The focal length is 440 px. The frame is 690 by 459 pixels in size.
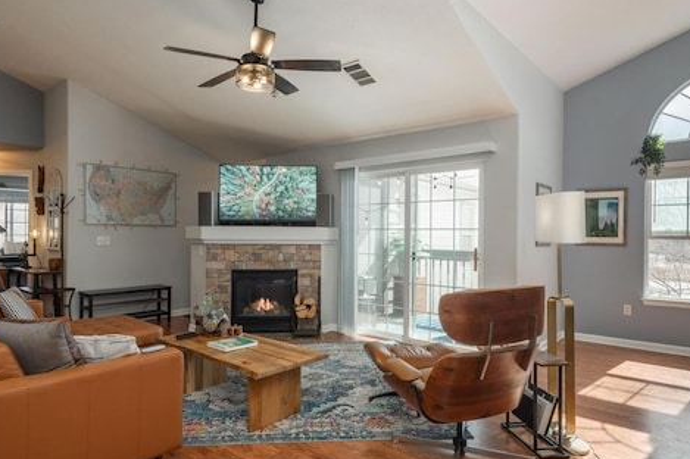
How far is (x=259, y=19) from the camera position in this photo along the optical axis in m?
3.68

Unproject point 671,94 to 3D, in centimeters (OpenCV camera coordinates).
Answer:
(364, -150, 497)

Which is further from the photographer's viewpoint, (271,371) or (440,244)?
(440,244)

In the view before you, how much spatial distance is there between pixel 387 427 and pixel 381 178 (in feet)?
10.7

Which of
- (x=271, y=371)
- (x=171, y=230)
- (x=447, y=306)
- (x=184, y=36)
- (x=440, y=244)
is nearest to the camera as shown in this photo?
(x=447, y=306)

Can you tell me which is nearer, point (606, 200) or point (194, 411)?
point (194, 411)

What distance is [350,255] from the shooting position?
560 cm

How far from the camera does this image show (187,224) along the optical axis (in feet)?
23.1

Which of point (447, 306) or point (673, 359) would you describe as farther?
point (673, 359)

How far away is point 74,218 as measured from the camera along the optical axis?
18.6 ft

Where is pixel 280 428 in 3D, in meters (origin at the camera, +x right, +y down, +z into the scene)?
(-0.43, 1.32, 2.84)

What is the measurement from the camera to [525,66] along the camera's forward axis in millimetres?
4699

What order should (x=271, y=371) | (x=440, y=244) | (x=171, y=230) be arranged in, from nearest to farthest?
(x=271, y=371), (x=440, y=244), (x=171, y=230)

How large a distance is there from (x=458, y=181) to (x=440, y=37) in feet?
5.41

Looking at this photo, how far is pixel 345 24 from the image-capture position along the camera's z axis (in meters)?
3.61

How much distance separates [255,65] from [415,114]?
7.58 feet

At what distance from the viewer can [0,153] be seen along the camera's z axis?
20.9 feet

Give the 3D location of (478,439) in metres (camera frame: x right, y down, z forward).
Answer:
(0.84, 1.32, 2.74)

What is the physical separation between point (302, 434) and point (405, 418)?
737 mm

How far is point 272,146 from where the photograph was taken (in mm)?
6410

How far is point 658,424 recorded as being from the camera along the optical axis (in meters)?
3.00

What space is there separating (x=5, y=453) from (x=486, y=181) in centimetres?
431

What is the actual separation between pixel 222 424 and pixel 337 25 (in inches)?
125
